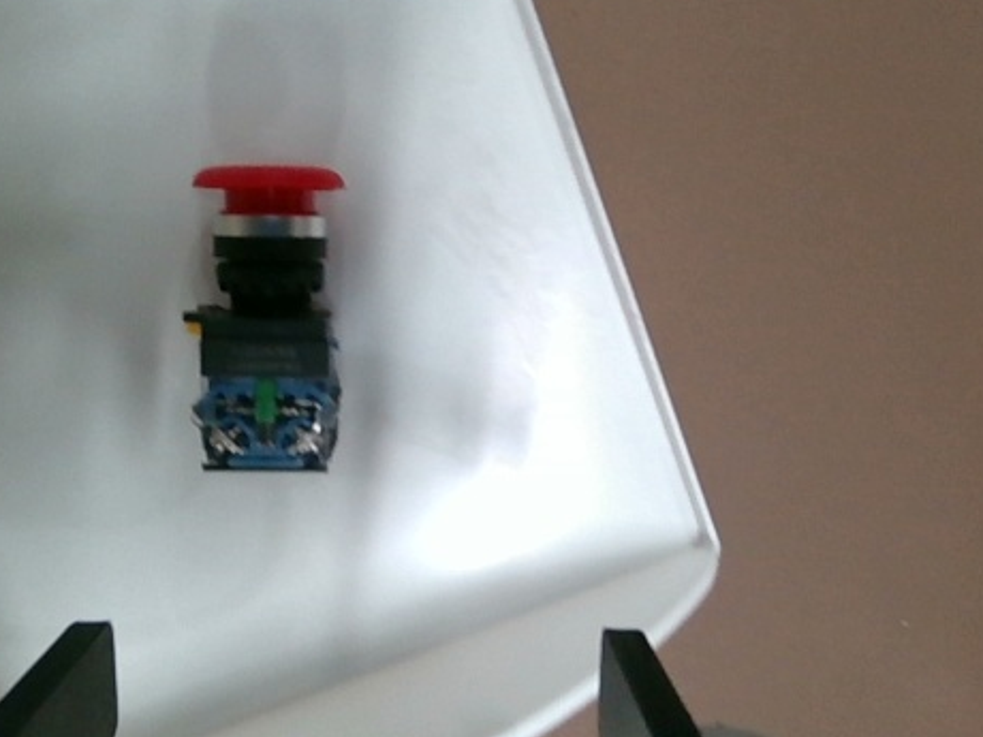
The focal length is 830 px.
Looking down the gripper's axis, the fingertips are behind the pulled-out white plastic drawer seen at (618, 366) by 8 cm.
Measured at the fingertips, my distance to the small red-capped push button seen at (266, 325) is 8 cm.
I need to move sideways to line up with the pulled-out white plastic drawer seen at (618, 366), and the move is 7 cm right.
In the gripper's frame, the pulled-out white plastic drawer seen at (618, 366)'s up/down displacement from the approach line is 4 cm up.
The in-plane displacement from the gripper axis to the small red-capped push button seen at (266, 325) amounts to 3 cm left and 6 cm up.
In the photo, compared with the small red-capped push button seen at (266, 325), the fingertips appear lower.
